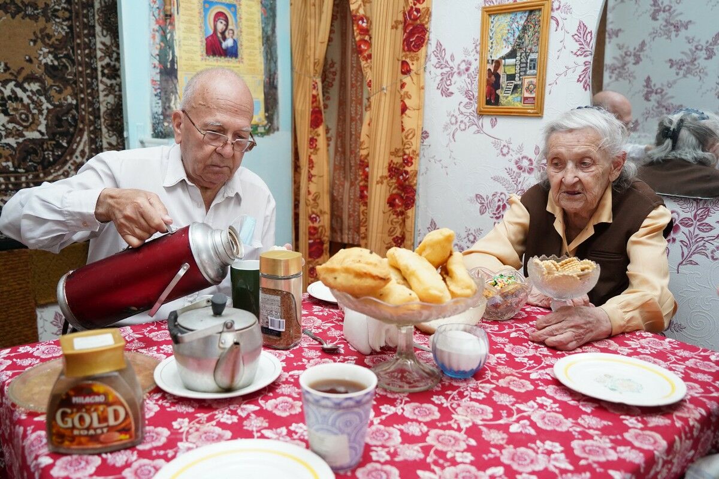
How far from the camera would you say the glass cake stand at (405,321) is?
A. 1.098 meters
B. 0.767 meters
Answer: A
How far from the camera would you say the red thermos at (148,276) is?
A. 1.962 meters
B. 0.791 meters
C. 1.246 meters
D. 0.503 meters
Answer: C
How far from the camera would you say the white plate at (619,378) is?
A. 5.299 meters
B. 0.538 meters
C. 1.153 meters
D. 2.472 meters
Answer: C
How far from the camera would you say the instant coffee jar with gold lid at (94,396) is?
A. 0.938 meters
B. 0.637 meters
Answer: A
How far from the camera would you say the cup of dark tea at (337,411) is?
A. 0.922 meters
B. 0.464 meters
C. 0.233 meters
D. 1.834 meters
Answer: A
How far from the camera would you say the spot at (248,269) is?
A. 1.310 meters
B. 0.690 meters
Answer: A
